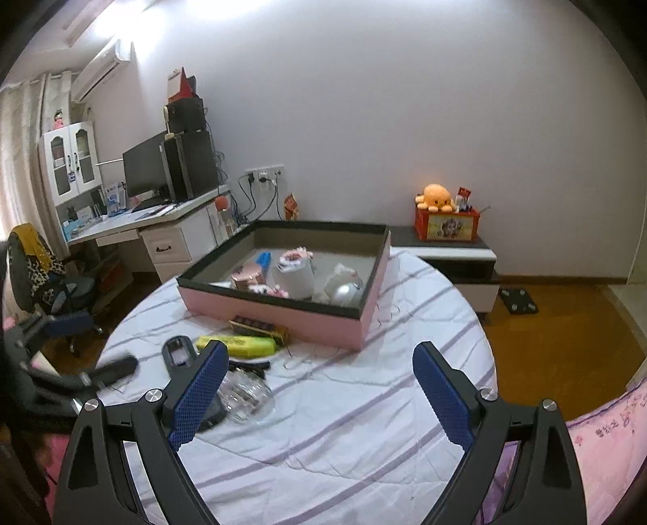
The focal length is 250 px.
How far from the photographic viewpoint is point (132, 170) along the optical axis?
1.268m

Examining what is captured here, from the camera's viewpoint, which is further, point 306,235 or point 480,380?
point 306,235

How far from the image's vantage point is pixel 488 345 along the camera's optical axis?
237mm

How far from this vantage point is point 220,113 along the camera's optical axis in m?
1.173

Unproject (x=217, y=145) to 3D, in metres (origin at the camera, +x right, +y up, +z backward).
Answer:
(-0.620, 0.809, -1.287)

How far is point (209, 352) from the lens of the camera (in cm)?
9.4

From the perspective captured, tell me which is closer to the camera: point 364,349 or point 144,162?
point 364,349

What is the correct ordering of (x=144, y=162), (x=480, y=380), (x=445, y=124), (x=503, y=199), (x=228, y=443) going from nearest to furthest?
(x=228, y=443), (x=480, y=380), (x=445, y=124), (x=503, y=199), (x=144, y=162)

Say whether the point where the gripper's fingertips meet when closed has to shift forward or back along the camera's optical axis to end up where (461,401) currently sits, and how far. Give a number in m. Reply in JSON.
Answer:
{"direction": "back", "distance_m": 0.065}

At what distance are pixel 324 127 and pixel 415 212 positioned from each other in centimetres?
68.4

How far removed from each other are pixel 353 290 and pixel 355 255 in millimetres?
175

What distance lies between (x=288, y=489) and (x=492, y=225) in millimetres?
1622

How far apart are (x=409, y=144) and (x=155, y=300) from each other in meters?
1.304

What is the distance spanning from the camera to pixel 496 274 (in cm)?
103.6

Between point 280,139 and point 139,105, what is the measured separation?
1231 mm

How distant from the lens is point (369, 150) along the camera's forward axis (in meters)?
1.187

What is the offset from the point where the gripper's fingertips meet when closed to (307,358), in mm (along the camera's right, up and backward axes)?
(-13, -52, -132)

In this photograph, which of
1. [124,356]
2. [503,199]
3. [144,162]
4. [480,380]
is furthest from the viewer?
[144,162]

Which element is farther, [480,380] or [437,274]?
[437,274]

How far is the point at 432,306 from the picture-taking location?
0.305 m

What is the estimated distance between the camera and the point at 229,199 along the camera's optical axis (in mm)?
1422

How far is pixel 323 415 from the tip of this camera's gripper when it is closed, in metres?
0.110

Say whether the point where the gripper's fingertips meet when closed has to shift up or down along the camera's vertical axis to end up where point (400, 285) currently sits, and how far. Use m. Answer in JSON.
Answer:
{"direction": "up", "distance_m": 0.024}

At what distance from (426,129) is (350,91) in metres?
0.443

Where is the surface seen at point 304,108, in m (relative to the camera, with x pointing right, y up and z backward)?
(-0.074, 0.903, -1.112)

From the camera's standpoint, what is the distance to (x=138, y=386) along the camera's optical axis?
0.223 metres

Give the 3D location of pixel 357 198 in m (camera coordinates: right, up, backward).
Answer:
(0.217, 0.442, -1.341)
